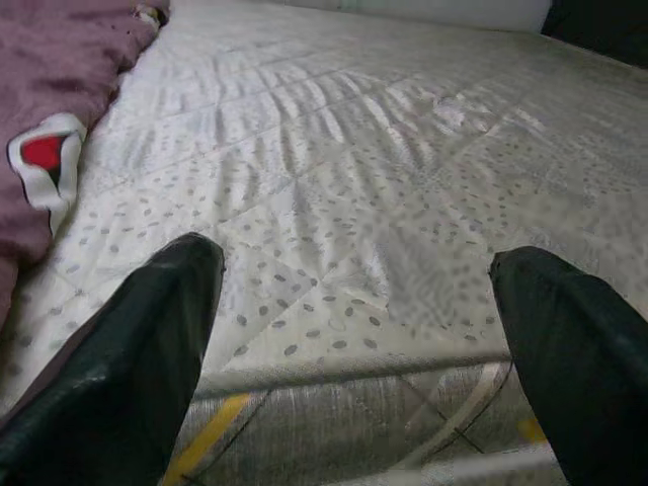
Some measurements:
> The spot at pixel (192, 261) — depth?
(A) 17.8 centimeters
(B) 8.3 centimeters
B
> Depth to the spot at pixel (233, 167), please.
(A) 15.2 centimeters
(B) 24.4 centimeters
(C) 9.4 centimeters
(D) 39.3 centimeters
D
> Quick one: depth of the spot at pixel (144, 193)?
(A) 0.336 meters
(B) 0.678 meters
A
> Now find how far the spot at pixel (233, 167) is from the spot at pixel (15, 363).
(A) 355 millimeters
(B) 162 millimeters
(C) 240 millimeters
C
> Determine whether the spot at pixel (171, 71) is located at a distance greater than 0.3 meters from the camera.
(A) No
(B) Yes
B
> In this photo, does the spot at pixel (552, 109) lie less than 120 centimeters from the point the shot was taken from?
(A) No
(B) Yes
B
